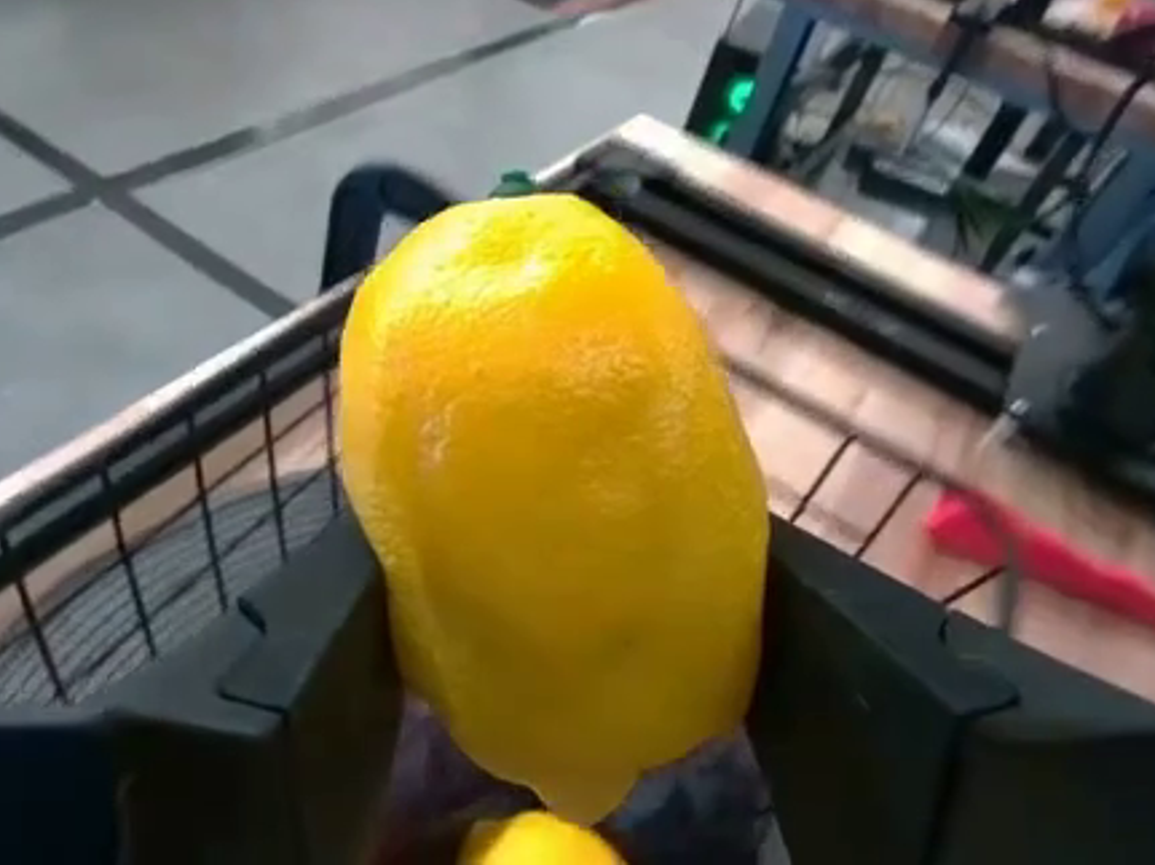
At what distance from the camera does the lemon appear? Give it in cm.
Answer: 8
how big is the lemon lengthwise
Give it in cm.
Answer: 6
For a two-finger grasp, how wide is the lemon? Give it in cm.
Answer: 4
